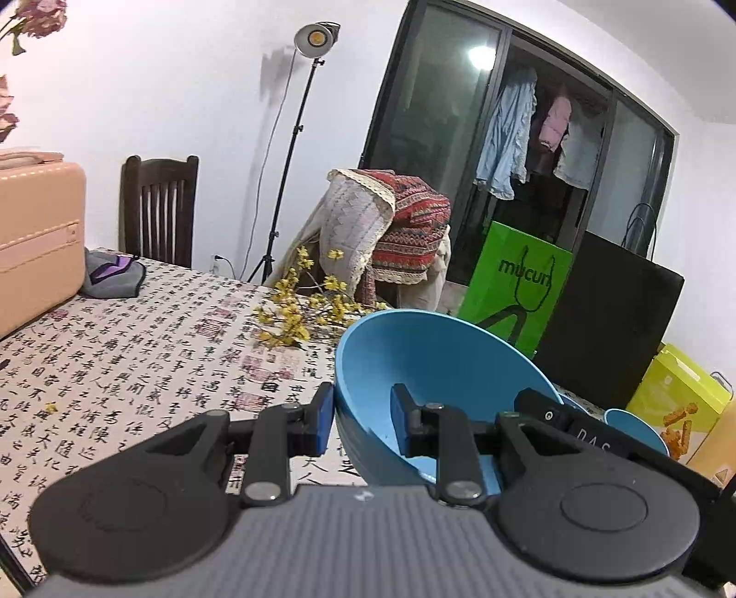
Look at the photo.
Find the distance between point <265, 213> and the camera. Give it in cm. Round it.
180 centimeters
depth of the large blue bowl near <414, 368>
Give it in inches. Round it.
9 inches
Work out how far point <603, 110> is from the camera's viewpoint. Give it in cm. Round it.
201 centimeters
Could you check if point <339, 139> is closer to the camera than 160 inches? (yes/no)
Yes
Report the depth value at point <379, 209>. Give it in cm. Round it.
111 centimeters
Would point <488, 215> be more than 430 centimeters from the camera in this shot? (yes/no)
No
